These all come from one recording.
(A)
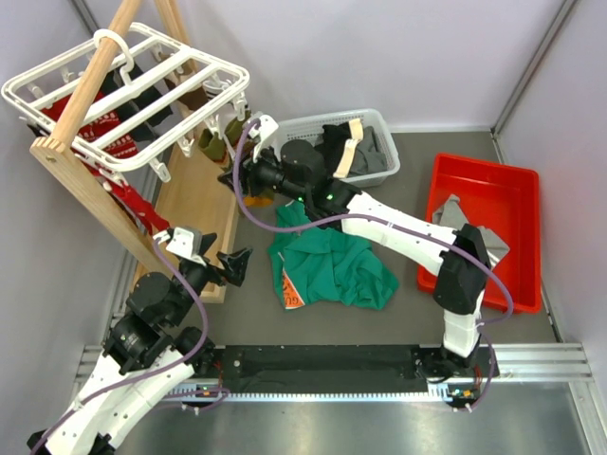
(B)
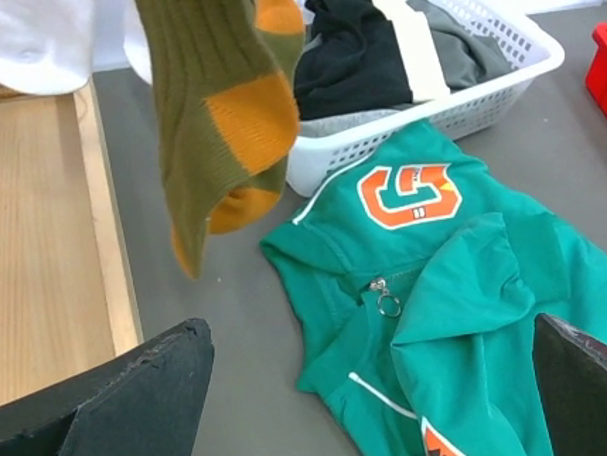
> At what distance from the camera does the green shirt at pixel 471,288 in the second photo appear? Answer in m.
about 0.401 metres
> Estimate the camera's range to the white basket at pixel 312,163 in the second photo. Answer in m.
about 0.481 metres
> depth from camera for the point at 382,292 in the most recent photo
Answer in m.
about 0.446 metres
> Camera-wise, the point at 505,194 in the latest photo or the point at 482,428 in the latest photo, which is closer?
the point at 482,428 in the latest photo
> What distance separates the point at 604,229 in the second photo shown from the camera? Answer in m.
about 0.539 metres
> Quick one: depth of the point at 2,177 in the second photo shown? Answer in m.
about 0.540 metres
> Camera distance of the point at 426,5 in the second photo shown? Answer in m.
about 0.671 metres
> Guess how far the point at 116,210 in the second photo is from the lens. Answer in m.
about 0.492 metres
